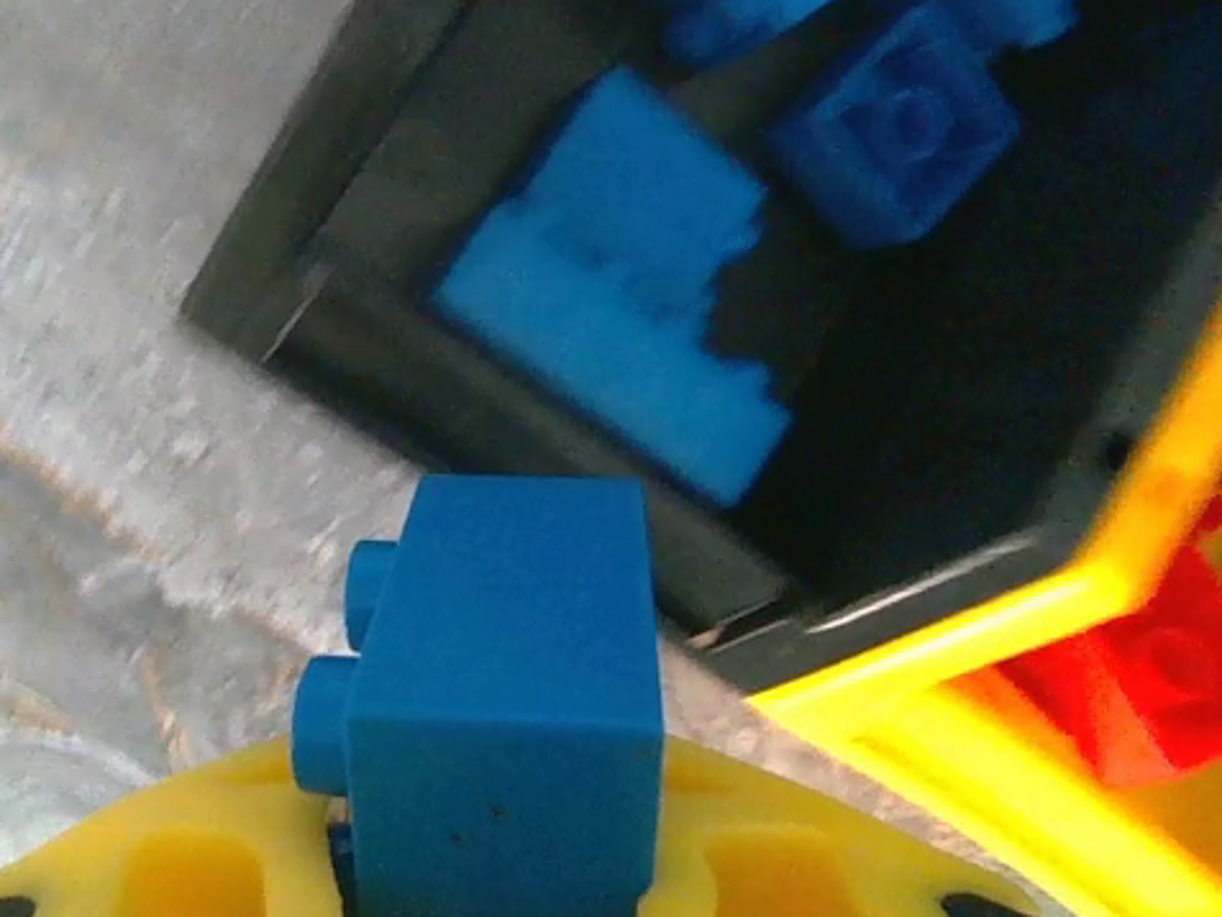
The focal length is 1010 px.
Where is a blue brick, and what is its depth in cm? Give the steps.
Location: (692, 411)
Opposite edges: (465, 252), (768, 454)
Size in the image = sqrt((768 - 465)**2 + (454 - 252)**2) = 364 px
Physical size ~ 6.3 cm
Depth = focal length * physical size / size in the image = 1010 * 6.3 / 364 = 17.5 cm
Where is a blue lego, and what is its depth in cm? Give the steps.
Location: (488, 733)
Opposite edges: (293, 751), (662, 751)
Size in the image = 662 - 293 = 369 px
Physical size ~ 2.6 cm
Depth = focal length * physical size / size in the image = 1010 * 2.6 / 369 = 7.1 cm
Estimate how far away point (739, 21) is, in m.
0.176
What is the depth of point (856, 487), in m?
0.175
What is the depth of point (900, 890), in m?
0.064
